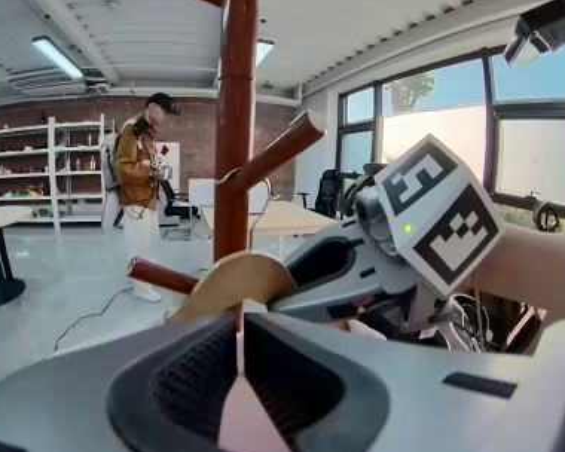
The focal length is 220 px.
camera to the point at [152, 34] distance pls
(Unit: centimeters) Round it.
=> Roughly 213 centimeters.
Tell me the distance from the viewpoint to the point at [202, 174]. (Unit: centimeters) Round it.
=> Roughly 449 centimeters from the viewpoint.
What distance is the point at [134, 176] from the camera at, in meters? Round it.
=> About 1.31 meters from the camera.
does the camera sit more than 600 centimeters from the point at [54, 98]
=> nope
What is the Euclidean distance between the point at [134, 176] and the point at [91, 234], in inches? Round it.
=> About 110 inches.
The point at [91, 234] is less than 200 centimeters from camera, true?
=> nope
